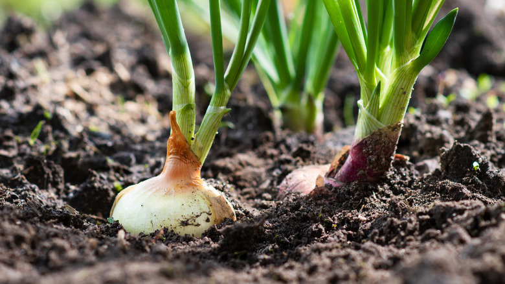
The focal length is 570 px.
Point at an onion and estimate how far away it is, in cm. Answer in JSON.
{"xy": [173, 196], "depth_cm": 27.1}
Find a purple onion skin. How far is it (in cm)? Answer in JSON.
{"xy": [367, 158], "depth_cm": 28.4}
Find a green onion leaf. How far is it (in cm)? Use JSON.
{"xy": [436, 39], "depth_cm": 25.9}
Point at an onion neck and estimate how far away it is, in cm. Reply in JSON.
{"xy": [180, 157], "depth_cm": 28.2}
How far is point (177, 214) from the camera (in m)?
0.27
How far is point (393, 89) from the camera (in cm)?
27.4
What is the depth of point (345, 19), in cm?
26.8
